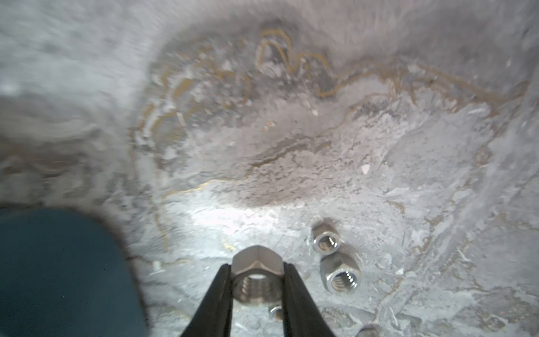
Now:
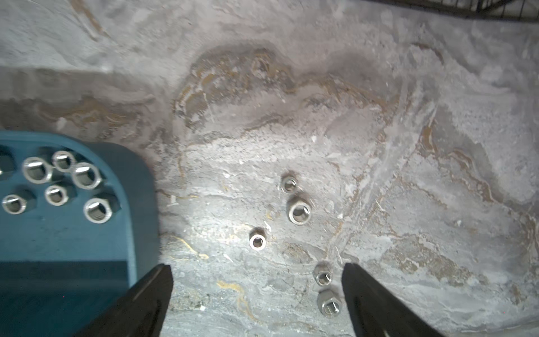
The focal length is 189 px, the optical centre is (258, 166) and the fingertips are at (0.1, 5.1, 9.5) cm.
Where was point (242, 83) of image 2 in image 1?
[242, 89]
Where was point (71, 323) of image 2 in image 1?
out of view
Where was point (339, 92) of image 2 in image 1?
[416, 88]
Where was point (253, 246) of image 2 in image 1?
[275, 314]
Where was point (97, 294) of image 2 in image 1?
out of view
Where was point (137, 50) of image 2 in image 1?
[52, 50]
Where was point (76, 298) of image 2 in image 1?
out of view
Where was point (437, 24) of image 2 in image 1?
out of view
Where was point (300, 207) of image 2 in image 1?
[343, 273]
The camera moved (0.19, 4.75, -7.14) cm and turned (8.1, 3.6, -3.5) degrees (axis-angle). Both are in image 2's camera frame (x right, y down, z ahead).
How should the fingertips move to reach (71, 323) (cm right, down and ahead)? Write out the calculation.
Match in image 1: out of view, so can't triangulate
Depth ≈ 15.7 cm
Right of the camera ≈ -15.6 cm
Down from the camera ≈ 12.3 cm
Offset = (right, down, depth) - fingertips = (-15.6, 12.3, 15.7) - (0.1, 5.1, 9.5) = (-15.7, 7.2, 6.2) cm
Is that point where the fingertips would close? no
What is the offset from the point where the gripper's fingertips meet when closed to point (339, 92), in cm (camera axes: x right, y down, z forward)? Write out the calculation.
Match in image 1: (416, 88)
Lens distortion: small
With the camera's turn undone = (416, 88) rotated by (-8.1, -3.6, 3.5) degrees = (394, 129)
Parallax in x = 394 - 339 = 55 px
Pixels from centre = 394 - 258 = 136 px
Depth = (focal length · move right - pixels from centre · move ahead) / parallax = (189 · 0.19 - 136 · (-7.14)) / 55 = (35.91 - (-971.04)) / 55 = 1006.95 / 55 = 18.3 cm
Right of the camera ≈ 7.9 cm
Down from the camera ≈ -6.7 cm
Offset = (right, down, depth) - fingertips = (7.9, -6.7, 18.3) - (0.1, 5.1, 9.5) = (7.8, -11.8, 8.8) cm
Is that point where the fingertips would close? no
